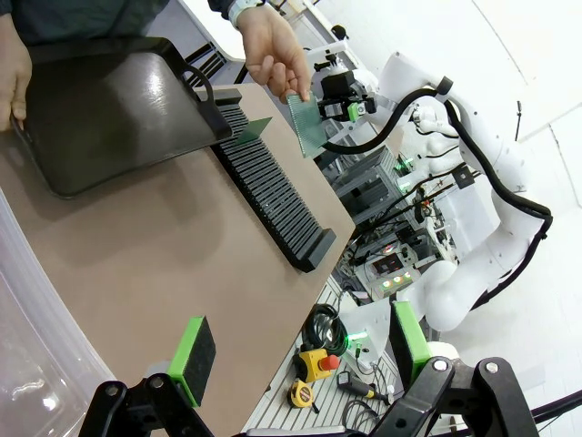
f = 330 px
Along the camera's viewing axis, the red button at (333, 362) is 762 millimeters out.
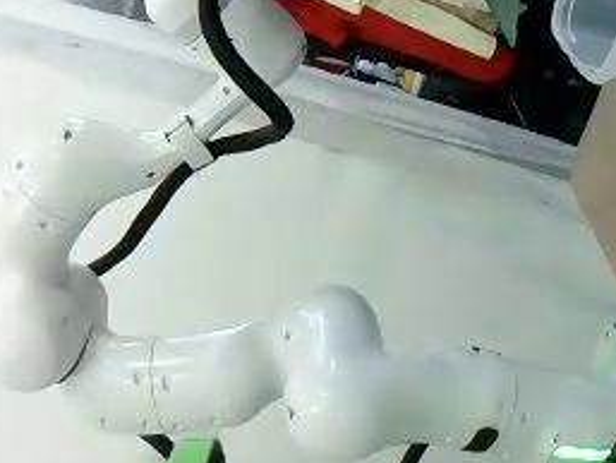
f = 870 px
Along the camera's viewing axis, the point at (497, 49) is 2028 millimeters out.
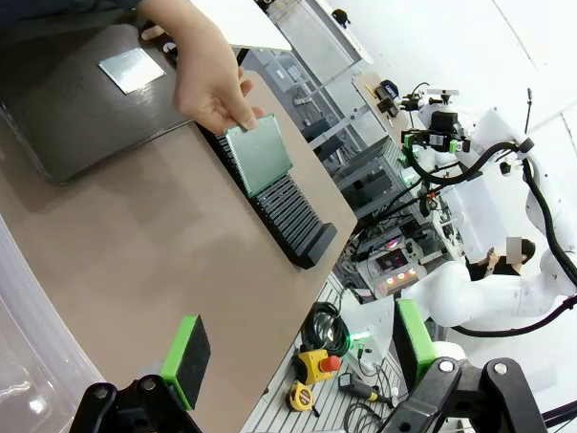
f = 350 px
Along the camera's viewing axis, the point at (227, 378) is 489 millimeters out.
